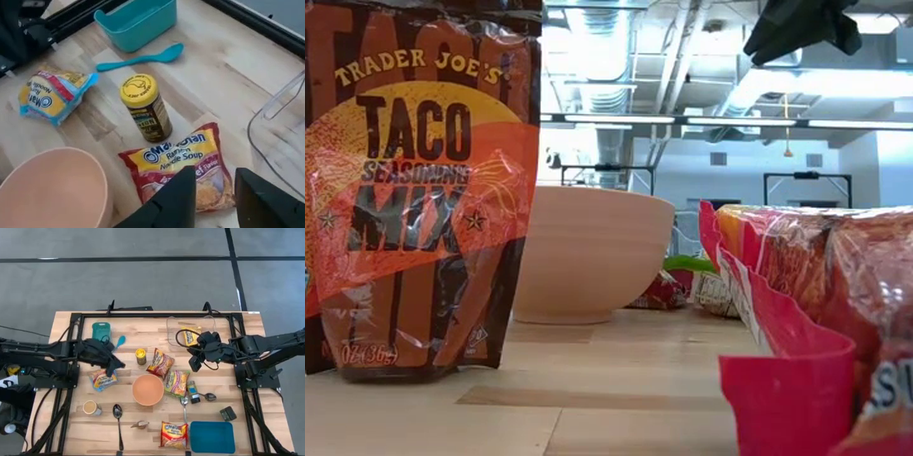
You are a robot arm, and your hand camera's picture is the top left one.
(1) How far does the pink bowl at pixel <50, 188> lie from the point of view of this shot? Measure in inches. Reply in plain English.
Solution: The pink bowl at pixel <50, 188> has a depth from the camera of 14.8 inches.
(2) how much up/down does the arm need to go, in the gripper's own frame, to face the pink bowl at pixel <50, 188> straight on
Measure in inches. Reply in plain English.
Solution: The up/down move of the end effector in its own frame that lines it up with the pink bowl at pixel <50, 188> is 5.9 inches down.
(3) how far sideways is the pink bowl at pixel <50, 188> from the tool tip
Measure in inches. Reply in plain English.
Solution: The lateral shift required before the jaws line up with the pink bowl at pixel <50, 188> is 8.2 inches to the left.
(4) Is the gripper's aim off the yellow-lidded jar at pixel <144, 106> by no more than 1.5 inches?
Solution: no
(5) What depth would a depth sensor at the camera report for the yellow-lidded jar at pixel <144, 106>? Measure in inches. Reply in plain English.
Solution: Seen from the camera, the yellow-lidded jar at pixel <144, 106> lies at a depth of 13.6 inches.
